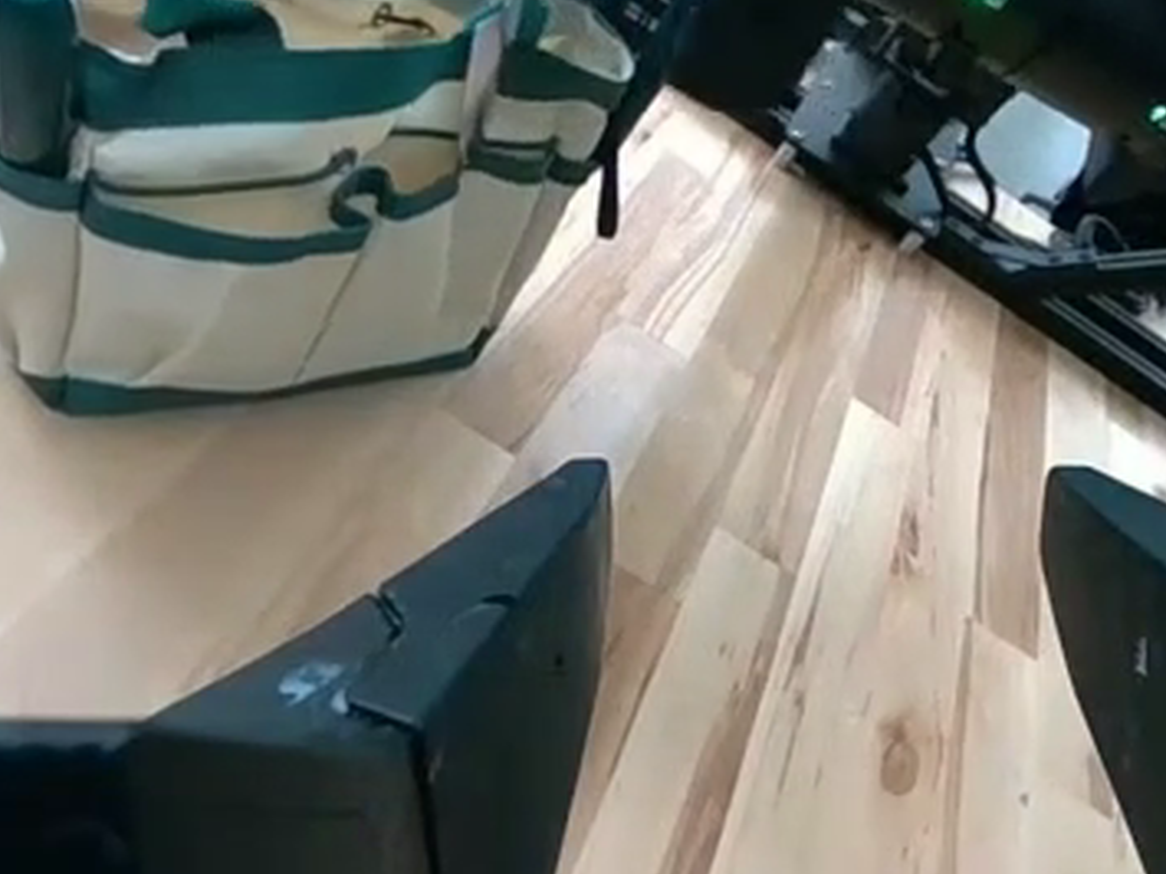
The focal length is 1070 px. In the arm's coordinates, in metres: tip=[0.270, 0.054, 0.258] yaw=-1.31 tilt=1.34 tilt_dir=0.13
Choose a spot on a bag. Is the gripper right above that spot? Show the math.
Bag: pixel (284, 188)
Where the gripper would land: below the picture
Offset right in the picture ~ -0.092 m
Offset up in the picture ~ 0.192 m
Picture right, in the arm's axes = (cos(yaw), sin(yaw)) = (cos(-1.31), sin(-1.31)) = (0.258, -0.966)
Picture up, in the arm's axes = (-sin(yaw), cos(yaw)) = (0.966, 0.258)
Move = offset right * picture right + offset up * picture up = -0.092 * (0.258, -0.966) + 0.192 * (0.966, 0.258) = (0.162, 0.138) m
Goal = tip + move = (0.270, 0.054) + (0.162, 0.138) = (0.432, 0.192) m
Distance to move = sqrt(0.162**2 + 0.138**2) = 0.213 m
Lined up (within 0.02 m)? 0.213 >= 0.02, so no
